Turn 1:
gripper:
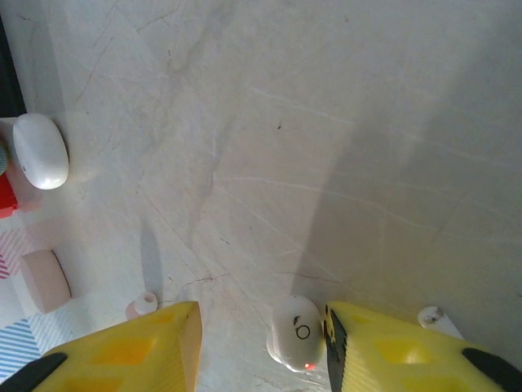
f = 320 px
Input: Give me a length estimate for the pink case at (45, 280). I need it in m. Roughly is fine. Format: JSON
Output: {"estimate_m": 0.06}
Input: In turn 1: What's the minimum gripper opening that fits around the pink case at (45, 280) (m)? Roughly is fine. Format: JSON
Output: {"estimate_m": 0.03}
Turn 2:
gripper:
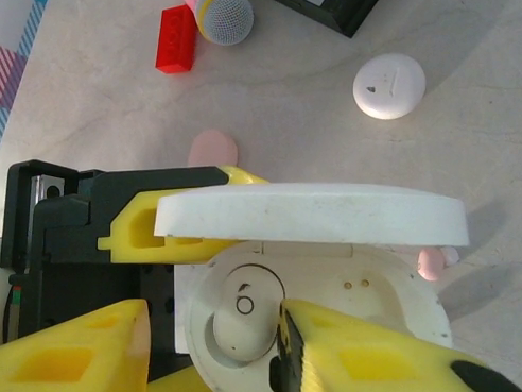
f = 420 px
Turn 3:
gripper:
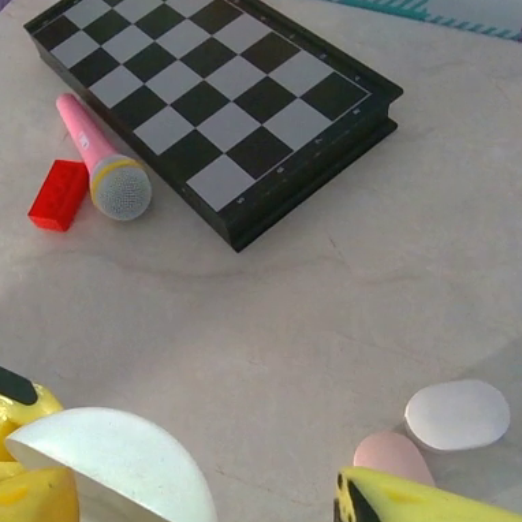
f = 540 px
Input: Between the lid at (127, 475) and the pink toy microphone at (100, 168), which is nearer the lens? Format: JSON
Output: {"estimate": "lid"}
